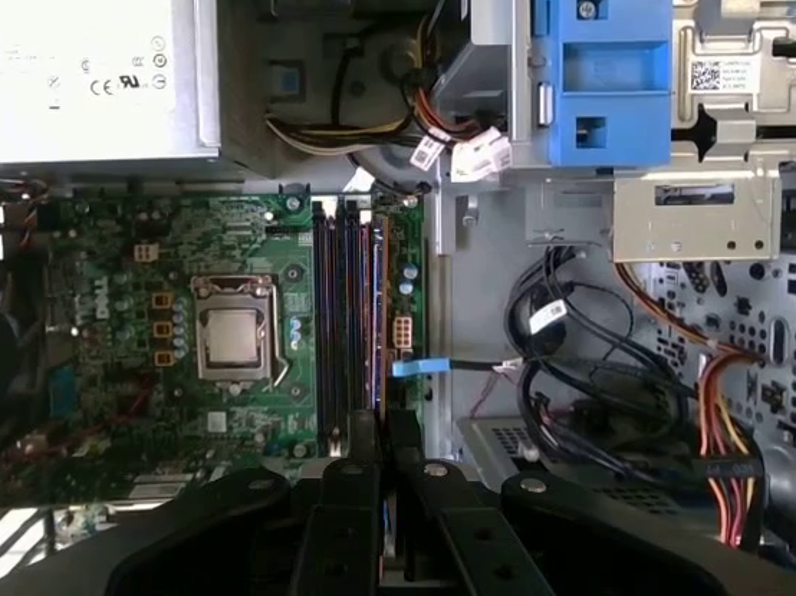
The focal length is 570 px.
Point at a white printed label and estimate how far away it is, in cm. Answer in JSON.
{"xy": [555, 309], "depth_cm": 32.8}
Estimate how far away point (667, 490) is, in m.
0.27
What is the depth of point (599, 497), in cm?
10.1
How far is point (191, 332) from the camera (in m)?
0.36
